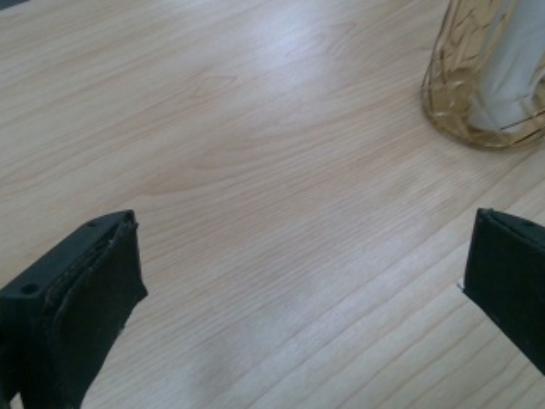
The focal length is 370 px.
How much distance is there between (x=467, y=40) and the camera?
0.167 metres

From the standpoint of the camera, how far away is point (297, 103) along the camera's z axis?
22.6 cm

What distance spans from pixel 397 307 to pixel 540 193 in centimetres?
9.8

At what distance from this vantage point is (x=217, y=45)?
259 millimetres

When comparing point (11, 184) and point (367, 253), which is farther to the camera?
point (11, 184)

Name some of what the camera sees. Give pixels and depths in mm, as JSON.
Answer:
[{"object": "white handle", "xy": [518, 51], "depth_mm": 154}, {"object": "mug", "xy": [516, 77], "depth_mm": 162}]

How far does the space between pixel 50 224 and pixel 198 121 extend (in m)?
0.098

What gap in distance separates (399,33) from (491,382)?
22.1 cm

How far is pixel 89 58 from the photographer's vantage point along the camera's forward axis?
0.257 m

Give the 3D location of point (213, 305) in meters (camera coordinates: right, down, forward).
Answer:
(-0.026, 0.044, 0.161)

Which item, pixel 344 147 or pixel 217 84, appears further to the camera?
pixel 217 84

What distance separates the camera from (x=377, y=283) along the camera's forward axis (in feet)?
0.540

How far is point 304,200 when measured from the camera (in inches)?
7.44

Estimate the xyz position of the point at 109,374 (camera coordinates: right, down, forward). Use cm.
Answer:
(-6.6, 6.9, 14.8)

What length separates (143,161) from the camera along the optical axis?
0.206 m

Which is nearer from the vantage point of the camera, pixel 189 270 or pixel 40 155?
pixel 189 270

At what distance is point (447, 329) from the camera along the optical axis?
0.154 metres

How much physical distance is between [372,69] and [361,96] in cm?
2.7
